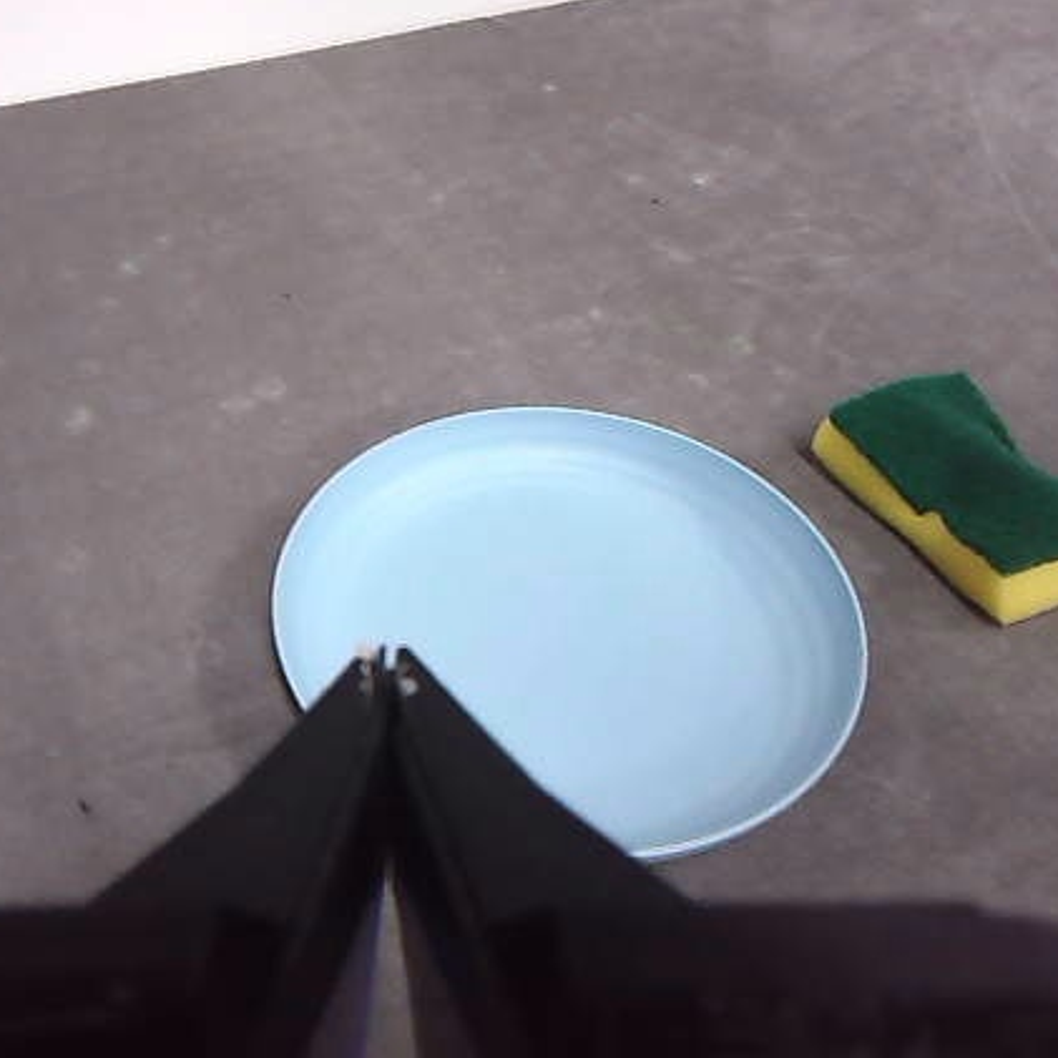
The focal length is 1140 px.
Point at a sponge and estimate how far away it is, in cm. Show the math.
Pixel: (983, 491)
Endpoints: (927, 562), (1016, 443)
Span in the image = sqrt((1016 - 927)**2 + (562 - 443)**2) = 149 px
Actual span ~ 5.9 cm
Distance = focal length * actual span / span in the image = 1140 * 5.9 / 149 = 45.1 cm
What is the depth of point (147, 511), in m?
0.469
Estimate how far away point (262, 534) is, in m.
0.459
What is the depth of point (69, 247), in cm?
62.4
